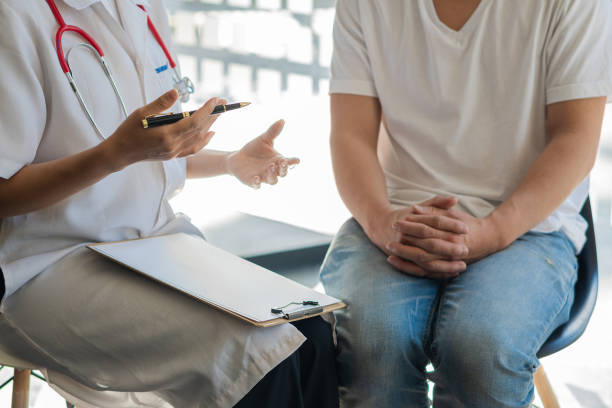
The black chair seen at <576, 311> appears at a camera distance of 134cm.
The actual distance between the clipboard seen at <219, 279> and the black pen seen at <186, 114> is close to 22cm.
The 3D distance between the black chair seen at <576, 311> and point <468, 342> comes to 23cm.
The image puts the clipboard seen at <219, 279> at a depth of 122cm.
The scene depth at the black pen seen at <186, 114> is 115cm.
The segment joining the metal clip on clipboard seen at <299, 311> and point <161, 303> has a length of 18cm.
The scene depth at the metal clip on clipboard seen at <299, 311> is 115cm.
Looking at point <156, 174> and point <4, 2>, the one further back is point <156, 174>.
